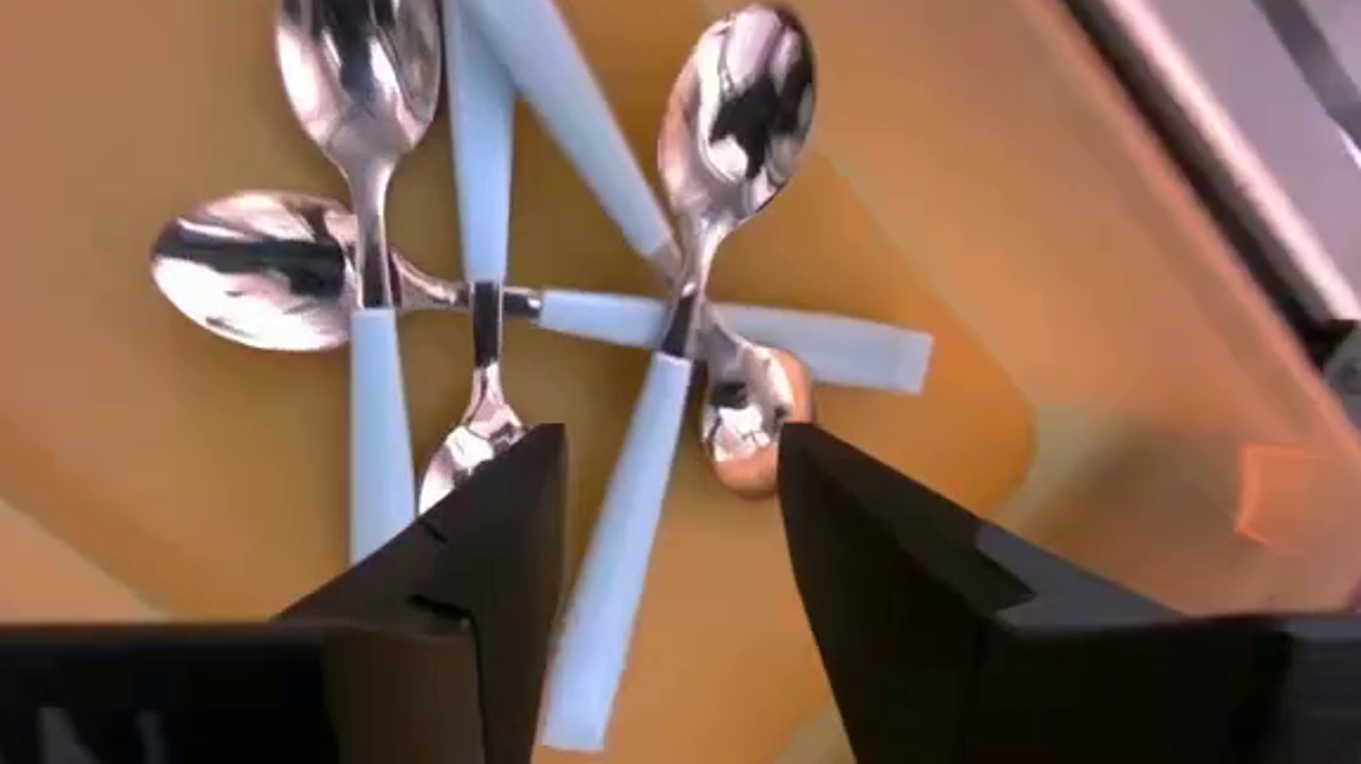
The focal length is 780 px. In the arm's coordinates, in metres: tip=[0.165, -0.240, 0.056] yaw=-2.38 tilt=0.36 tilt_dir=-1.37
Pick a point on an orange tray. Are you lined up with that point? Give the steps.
Orange tray: at (79, 502)
Spot straight below the gripper: (614, 411)
Offset right in the image: about -0.104 m
Offset up in the image: about -0.015 m
Image right, in the arm's axes = (cos(yaw), sin(yaw)) = (cos(-2.38), sin(-2.38)) = (-0.724, -0.690)
Image up, in the arm's axes = (-sin(yaw), cos(yaw)) = (0.690, -0.724)
Move = offset right * image right + offset up * image up = -0.104 * (-0.724, -0.690) + (-0.015) * (0.690, -0.724) = (0.065, 0.083) m
Goal = tip + move = (0.165, -0.240) + (0.065, 0.083) = (0.230, -0.157) m
Length of the move = sqrt(0.065^2 + 0.083^2) = 0.105 m
Lined up (within 0.02 m)? 0.105 >= 0.02, so no
